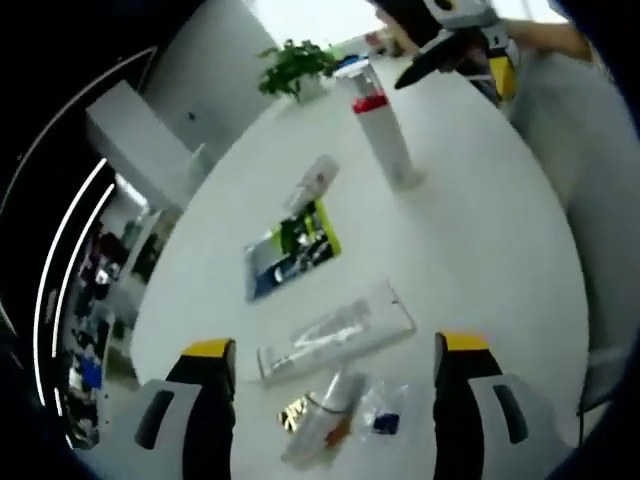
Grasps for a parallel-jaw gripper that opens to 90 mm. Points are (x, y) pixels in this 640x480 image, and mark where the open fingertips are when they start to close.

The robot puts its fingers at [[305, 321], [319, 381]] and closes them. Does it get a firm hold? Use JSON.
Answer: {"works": true}

